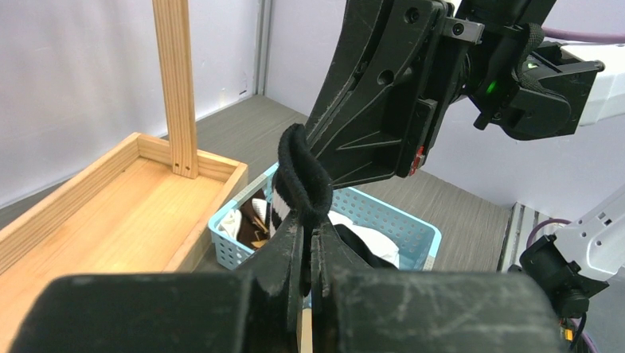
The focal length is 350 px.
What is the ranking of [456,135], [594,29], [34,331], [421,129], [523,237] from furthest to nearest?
1. [456,135]
2. [523,237]
3. [594,29]
4. [421,129]
5. [34,331]

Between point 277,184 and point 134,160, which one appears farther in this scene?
point 134,160

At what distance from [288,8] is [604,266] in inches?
31.21

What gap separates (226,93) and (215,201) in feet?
1.44

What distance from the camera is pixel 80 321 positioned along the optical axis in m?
0.03

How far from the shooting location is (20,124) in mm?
528

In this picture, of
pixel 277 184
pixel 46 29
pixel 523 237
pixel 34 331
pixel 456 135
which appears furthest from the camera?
pixel 456 135

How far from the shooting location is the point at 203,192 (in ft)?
2.06

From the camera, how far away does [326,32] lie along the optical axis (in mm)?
819

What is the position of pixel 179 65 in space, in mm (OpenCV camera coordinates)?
(-199, -167, 514)

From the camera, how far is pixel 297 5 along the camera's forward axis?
82.5 cm

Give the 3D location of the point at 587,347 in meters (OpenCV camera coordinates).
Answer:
(0.409, 0.254, 0.505)

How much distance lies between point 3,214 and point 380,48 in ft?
2.09

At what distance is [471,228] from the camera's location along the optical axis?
67.8 cm

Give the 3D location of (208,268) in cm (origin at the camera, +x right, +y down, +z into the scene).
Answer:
(-15.5, 13.7, 51.0)

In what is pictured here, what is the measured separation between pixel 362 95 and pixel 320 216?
0.266ft

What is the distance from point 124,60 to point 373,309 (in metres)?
0.73

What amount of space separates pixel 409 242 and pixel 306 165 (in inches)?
18.05

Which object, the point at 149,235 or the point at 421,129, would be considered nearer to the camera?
the point at 421,129

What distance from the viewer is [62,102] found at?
56.8cm

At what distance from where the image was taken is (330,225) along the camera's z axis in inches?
4.84

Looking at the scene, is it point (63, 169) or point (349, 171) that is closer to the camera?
point (349, 171)

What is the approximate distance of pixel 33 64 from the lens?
50.8cm
